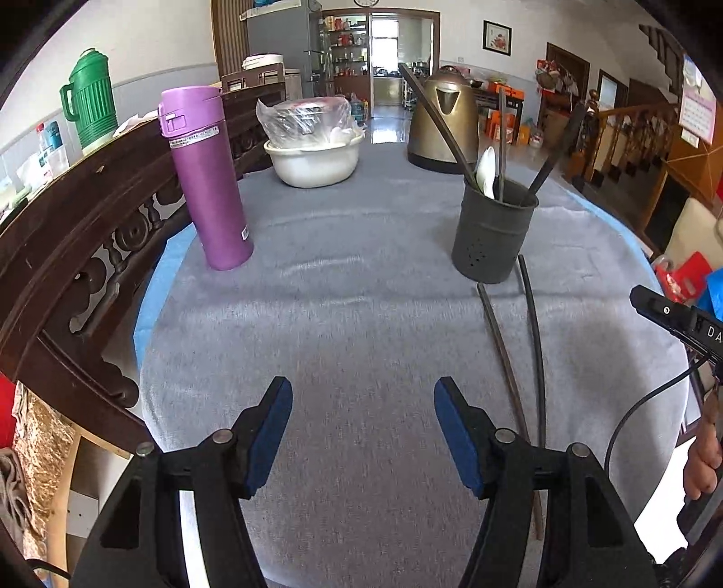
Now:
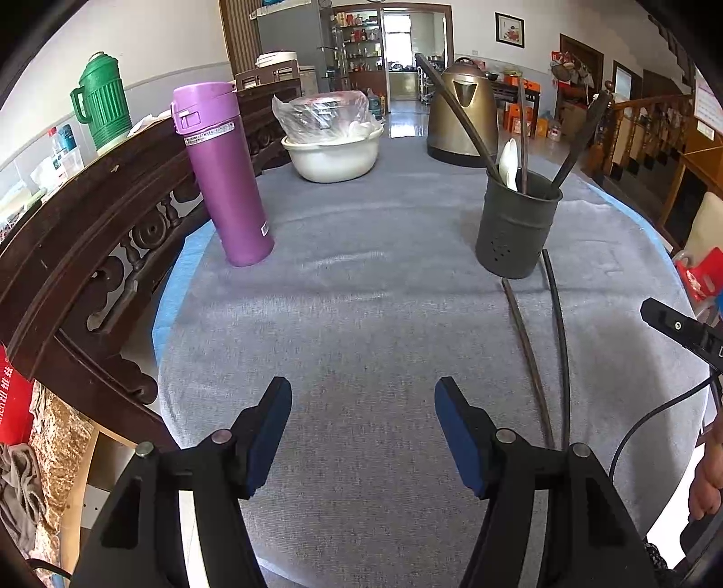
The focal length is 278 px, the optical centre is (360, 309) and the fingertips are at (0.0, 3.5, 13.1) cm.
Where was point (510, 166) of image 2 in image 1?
[487, 174]
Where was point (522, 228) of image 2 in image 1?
[497, 234]
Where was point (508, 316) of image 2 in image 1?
[483, 320]
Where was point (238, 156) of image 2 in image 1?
[221, 161]
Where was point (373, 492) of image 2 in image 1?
[352, 492]
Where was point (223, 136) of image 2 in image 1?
[207, 140]
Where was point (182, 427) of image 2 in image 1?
[164, 429]
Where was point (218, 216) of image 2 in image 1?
[200, 220]
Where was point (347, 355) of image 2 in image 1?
[325, 358]
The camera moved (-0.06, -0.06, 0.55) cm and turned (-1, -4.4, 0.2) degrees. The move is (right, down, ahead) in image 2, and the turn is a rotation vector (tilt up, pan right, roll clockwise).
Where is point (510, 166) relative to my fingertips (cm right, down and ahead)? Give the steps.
Match in image 1: (487, 174)
Lens distortion: too large to triangulate
Depth by eye ≈ 22.2 cm
Right of the camera ≈ 15.1 cm
Down from the camera ≈ -14.4 cm
Offset = (right, down, depth) − fingertips = (15.1, -14.4, 22.2) − (0.0, 3.5, 13.1) = (15.1, -17.9, 9.1) cm
Between the fingers? no
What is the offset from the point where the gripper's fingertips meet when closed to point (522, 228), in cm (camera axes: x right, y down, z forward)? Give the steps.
Match in image 1: (497, 234)
Lens distortion: too large to triangulate
Depth by eye ≈ 21.7 cm
Right of the camera ≈ 15.0 cm
Down from the camera ≈ -7.5 cm
Offset = (right, down, depth) − fingertips = (15.0, -7.5, 21.7) − (0.0, 3.5, 13.1) = (15.0, -11.0, 8.6) cm
Between the fingers? no
